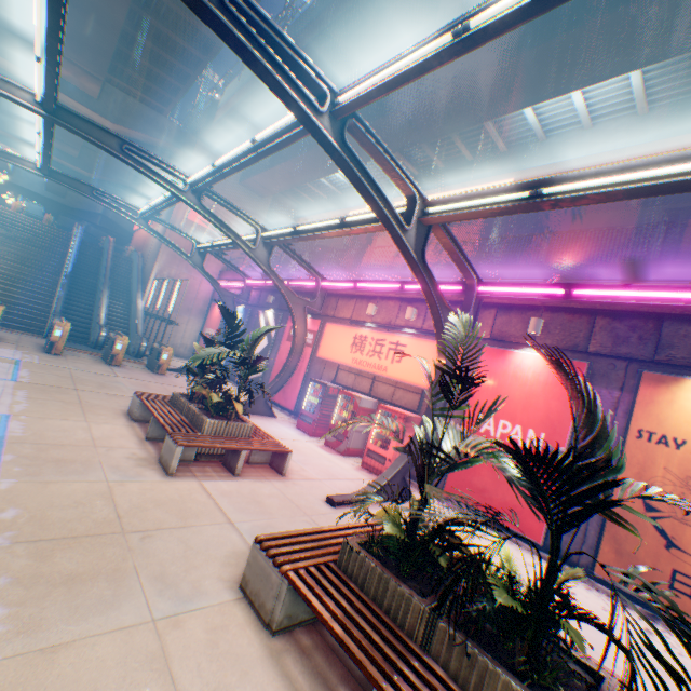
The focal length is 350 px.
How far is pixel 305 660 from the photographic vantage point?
335cm

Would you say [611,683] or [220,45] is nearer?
[611,683]

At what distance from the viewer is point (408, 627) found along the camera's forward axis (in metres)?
3.27

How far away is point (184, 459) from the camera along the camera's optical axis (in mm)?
7098

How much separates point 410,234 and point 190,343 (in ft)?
74.2

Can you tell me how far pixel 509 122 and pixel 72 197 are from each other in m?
56.4

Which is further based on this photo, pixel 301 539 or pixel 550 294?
pixel 550 294

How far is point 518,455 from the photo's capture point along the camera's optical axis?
2.57 meters

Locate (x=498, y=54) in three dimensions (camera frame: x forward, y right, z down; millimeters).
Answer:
(11602, 5130, -9771)

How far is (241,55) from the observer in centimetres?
483

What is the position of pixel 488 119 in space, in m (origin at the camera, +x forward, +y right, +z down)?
(13.70, 5.67, -8.97)

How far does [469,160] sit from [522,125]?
3011 millimetres

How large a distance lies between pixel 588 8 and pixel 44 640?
16574 mm

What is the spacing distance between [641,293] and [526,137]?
12819mm

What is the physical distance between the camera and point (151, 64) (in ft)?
60.9

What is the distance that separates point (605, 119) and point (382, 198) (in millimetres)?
13500

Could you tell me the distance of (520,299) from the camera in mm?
8734

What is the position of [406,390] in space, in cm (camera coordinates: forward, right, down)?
(1154, 204, 150)

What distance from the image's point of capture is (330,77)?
626 inches

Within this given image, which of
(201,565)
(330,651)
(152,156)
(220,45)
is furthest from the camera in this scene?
(220,45)

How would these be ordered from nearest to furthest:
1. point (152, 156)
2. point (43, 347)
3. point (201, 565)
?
point (201, 565), point (152, 156), point (43, 347)

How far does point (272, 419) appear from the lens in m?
13.8

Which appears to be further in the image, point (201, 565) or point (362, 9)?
point (362, 9)
